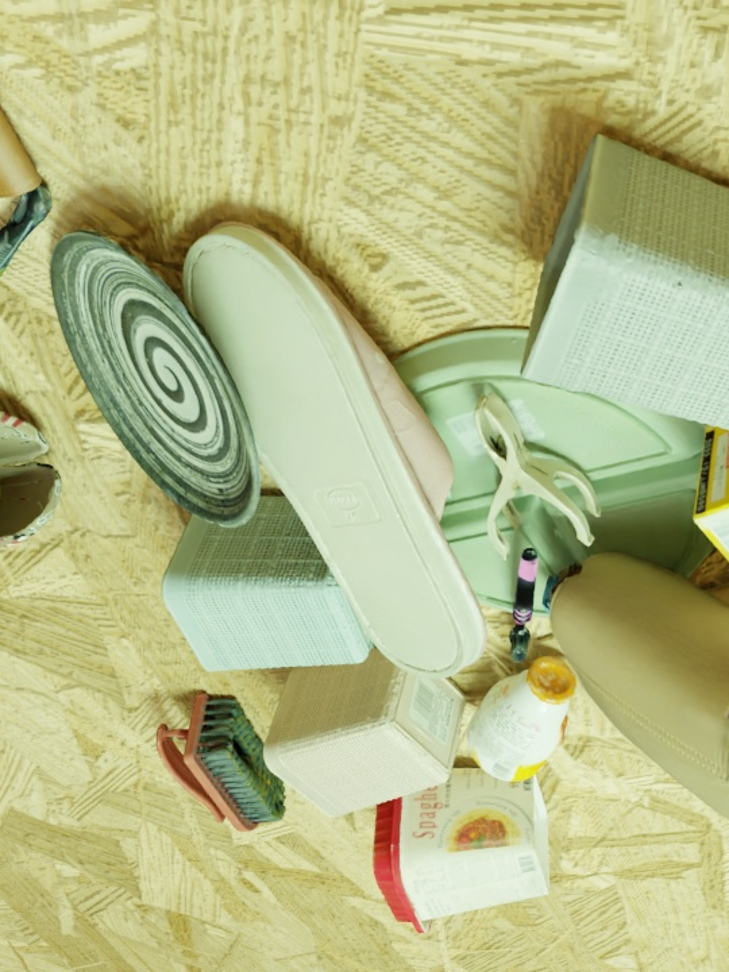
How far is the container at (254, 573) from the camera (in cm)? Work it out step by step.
Edges: (163, 599), (348, 599)
Actual span ≈ 11.8 cm
Apparent span = 348 − 163 = 185 px
Focal length ≈ 1240 px
Depth = focal length × actual span ÷ apparent span = 1240 × 11.8 ÷ 185 = 79.1 cm
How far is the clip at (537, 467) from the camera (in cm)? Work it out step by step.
Edges: (502, 398), (502, 557)
Actual span ≈ 8.7 cm
Apparent span = 557 − 398 = 159 px
Depth = focal length × actual span ÷ apparent span = 1240 × 8.7 ÷ 159 = 67.8 cm
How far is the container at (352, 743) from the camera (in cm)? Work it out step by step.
Edges: (266, 733), (460, 733)
Actual span ≈ 14.0 cm
Apparent span = 460 − 266 = 194 px
Depth = focal length × actual span ÷ apparent span = 1240 × 14.0 ÷ 194 = 89.5 cm
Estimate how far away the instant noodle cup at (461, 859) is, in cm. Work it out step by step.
Edges: (373, 849), (548, 849)
Actual span ≈ 13.8 cm
Apparent span = 548 − 373 = 175 px
Depth = focal length × actual span ÷ apparent span = 1240 × 13.8 ÷ 175 = 97.8 cm
